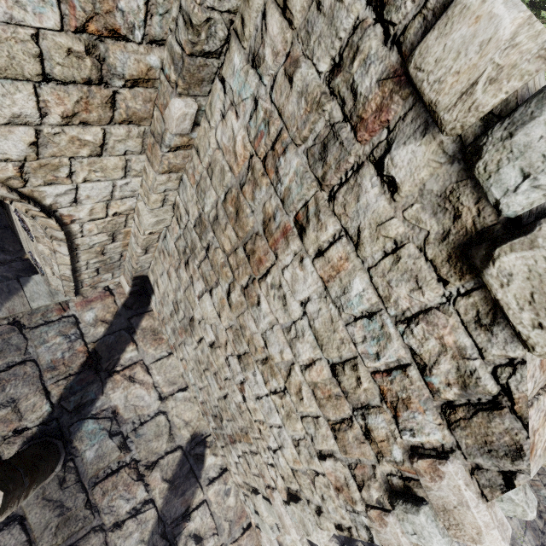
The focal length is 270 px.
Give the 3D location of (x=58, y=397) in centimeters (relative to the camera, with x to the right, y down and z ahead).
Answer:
(-407, 237, 518)

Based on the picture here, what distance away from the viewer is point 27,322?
5.42m

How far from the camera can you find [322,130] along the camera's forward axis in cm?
190

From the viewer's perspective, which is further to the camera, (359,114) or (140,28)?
(140,28)

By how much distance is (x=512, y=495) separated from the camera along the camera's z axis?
77.6 inches

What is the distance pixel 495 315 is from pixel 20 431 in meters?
6.96

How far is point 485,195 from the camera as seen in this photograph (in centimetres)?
129

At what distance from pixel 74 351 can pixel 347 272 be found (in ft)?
19.8

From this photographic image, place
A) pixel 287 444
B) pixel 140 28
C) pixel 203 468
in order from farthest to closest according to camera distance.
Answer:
pixel 203 468 > pixel 287 444 > pixel 140 28

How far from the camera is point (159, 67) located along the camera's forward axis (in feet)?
8.46

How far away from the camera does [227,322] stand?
3.76m

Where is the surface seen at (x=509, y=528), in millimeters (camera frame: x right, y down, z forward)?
(1480, 1598, 1707)

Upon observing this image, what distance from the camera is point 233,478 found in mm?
5918

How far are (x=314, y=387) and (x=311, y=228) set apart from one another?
1.60 meters

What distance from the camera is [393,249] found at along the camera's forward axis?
172 cm

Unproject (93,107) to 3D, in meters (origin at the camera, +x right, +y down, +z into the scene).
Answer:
(-1.71, -1.58, 2.60)

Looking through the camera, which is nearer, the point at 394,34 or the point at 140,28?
the point at 394,34

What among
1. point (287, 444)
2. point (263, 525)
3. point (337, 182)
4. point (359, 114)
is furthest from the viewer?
point (263, 525)

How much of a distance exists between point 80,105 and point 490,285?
11.4 ft

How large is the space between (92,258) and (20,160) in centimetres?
250

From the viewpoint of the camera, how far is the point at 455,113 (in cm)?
123

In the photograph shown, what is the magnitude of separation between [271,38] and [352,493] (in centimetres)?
405

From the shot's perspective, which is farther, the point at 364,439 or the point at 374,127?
the point at 364,439
